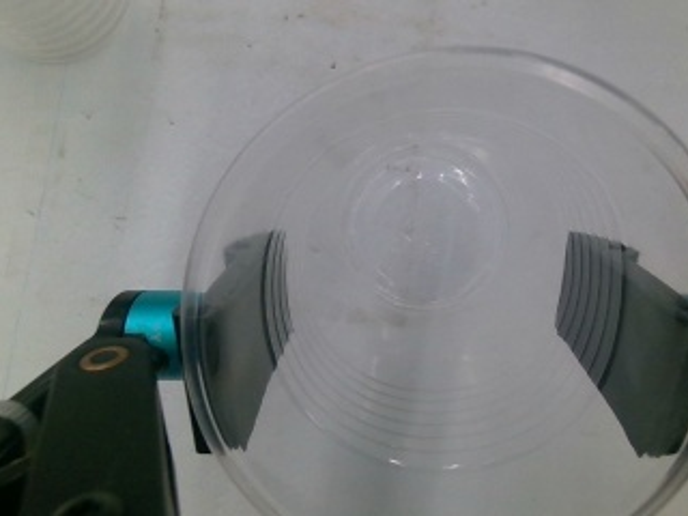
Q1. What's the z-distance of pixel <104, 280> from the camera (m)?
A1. Looks like 0.203 metres.

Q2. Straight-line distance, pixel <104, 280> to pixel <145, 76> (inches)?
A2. 3.5 inches or so.

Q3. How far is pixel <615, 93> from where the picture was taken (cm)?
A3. Roughly 18.2 centimetres.

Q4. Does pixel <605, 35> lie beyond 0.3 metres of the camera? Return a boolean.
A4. False

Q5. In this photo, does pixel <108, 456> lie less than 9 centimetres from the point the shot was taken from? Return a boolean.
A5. True

